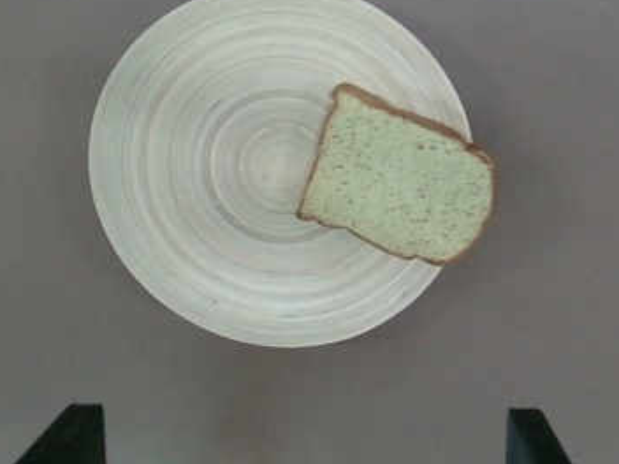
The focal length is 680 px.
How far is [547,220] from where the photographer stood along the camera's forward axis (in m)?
0.57

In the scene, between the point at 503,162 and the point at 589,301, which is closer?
the point at 503,162

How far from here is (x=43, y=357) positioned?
659 mm

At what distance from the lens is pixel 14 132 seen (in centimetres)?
57.5

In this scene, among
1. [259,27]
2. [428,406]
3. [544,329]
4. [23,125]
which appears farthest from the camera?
[428,406]

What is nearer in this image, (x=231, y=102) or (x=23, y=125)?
(x=231, y=102)

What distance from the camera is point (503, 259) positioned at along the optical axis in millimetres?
590

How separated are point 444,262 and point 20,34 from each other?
381mm

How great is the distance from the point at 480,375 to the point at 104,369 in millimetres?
349

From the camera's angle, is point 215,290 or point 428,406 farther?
point 428,406

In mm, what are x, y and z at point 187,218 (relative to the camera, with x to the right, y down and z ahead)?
(-100, -12, 573)

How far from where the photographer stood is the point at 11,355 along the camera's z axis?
66.0cm

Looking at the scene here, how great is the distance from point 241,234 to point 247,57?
15.1 centimetres

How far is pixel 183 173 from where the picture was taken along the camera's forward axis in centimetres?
56.1

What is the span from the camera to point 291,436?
67.6 centimetres

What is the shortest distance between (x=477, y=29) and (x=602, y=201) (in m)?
0.18

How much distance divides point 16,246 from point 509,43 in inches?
17.89

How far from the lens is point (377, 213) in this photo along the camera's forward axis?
534 mm

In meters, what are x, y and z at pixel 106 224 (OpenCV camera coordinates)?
(-0.162, -0.007, 0.559)

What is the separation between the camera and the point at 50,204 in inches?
23.60

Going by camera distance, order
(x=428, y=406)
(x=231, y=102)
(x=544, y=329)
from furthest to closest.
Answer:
(x=428, y=406)
(x=544, y=329)
(x=231, y=102)

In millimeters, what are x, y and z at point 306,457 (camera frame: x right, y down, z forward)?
(-1, 217, 685)

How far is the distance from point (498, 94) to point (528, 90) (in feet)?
0.08
